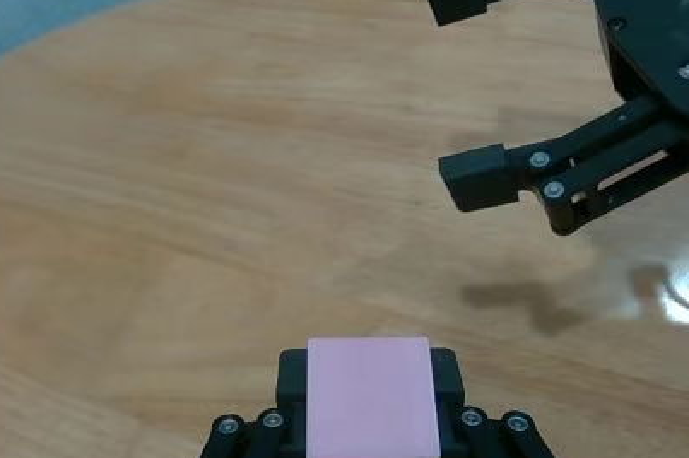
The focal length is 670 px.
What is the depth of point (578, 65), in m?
0.344
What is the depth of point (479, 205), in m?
0.188
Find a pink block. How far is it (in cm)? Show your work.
Position in the image: (373, 438)
Edge pixels: (307, 418), (435, 414)
Size in the image = sqrt((435 - 307)^2 + (418 - 414)^2) = 128 px
Actual size ≈ 2.9 cm
Depth = focal length * actual size / size in the image = 670 * 2.9 / 128 = 15.2 cm
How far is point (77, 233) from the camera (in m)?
0.333
